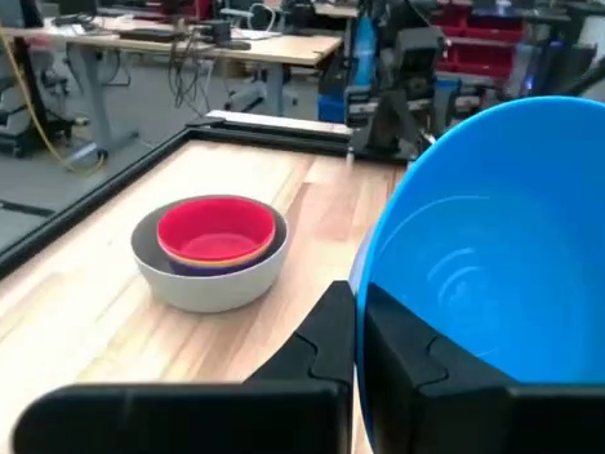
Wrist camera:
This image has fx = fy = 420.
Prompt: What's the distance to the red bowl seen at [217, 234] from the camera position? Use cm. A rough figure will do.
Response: It's about 50 centimeters away.

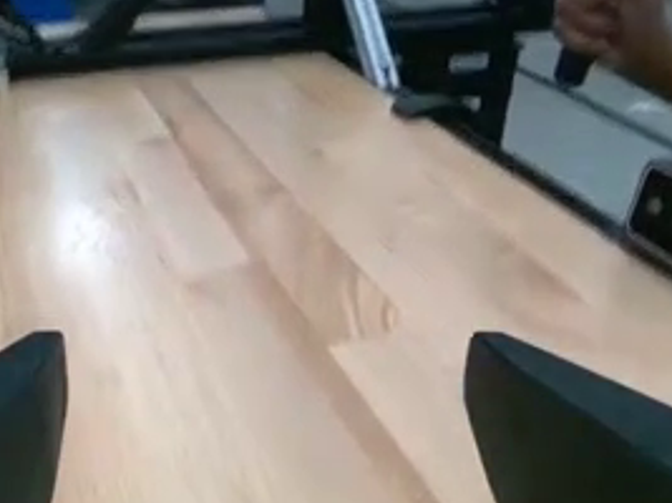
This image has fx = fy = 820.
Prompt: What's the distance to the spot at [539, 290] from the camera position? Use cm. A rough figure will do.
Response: It's about 45 centimeters away.

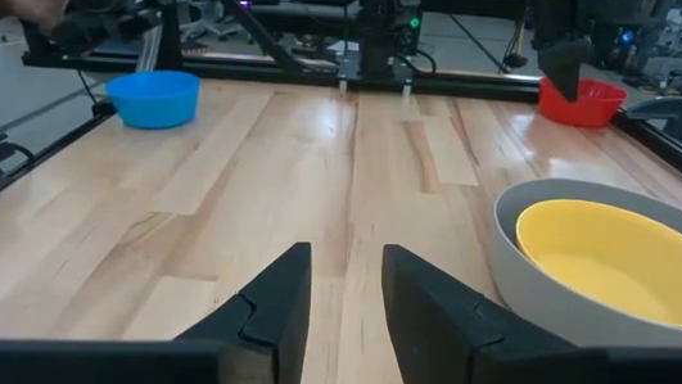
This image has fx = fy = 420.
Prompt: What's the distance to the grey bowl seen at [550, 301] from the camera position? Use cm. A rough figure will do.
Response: It's about 25 centimeters away.

